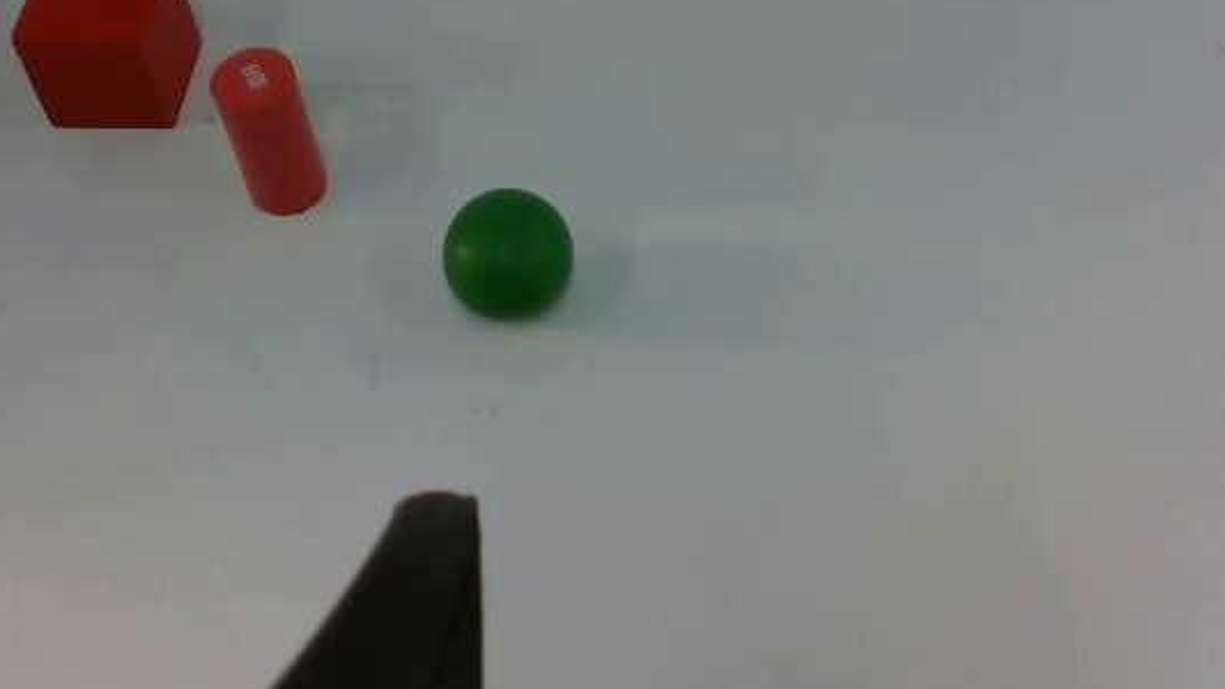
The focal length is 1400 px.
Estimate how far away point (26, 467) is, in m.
0.45
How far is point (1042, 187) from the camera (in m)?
0.50
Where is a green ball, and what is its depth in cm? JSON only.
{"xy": [506, 244], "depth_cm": 45.3}
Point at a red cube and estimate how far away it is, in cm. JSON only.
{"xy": [109, 42], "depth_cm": 50.5}
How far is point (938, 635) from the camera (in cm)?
39.7
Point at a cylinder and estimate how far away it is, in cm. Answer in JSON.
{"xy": [256, 83], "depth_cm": 46.9}
